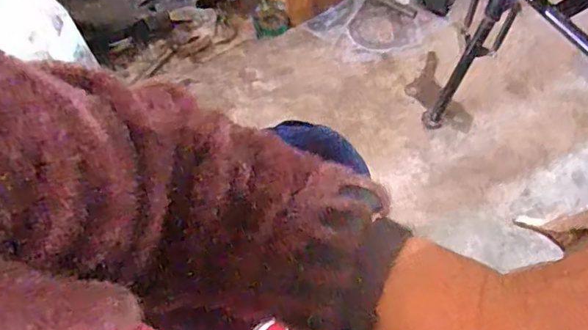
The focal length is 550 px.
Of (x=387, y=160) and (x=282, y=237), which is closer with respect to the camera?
(x=282, y=237)

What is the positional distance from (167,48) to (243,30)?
16.4 centimetres

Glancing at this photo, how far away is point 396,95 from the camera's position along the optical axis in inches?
42.17

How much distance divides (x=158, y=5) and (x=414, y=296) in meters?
1.095

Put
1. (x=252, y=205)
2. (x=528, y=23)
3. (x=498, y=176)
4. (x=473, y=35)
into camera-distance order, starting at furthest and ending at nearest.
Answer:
(x=528, y=23)
(x=498, y=176)
(x=473, y=35)
(x=252, y=205)

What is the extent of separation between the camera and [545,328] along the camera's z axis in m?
0.265

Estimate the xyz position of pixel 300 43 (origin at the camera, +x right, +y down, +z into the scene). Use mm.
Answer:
(17, -262, 1193)

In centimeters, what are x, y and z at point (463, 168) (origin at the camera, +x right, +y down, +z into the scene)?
(31.4, 0.6, 98.5)

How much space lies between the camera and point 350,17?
3.957 ft

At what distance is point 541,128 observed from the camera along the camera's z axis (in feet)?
3.106

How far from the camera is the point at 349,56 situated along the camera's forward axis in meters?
1.163

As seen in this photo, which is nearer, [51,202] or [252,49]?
[51,202]

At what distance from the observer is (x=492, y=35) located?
0.869m

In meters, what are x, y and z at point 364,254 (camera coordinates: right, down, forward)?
(0.040, 0.050, 0.306)

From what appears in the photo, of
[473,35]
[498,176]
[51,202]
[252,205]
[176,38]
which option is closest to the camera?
[51,202]

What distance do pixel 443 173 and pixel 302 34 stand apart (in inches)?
17.68

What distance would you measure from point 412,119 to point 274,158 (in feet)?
2.538

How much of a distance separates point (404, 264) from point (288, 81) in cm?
87.3

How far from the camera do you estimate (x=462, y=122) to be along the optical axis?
3.384 feet

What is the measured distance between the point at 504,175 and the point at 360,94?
318 millimetres

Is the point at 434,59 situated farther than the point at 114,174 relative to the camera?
Yes

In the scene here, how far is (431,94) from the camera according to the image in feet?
3.596

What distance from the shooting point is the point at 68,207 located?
254mm
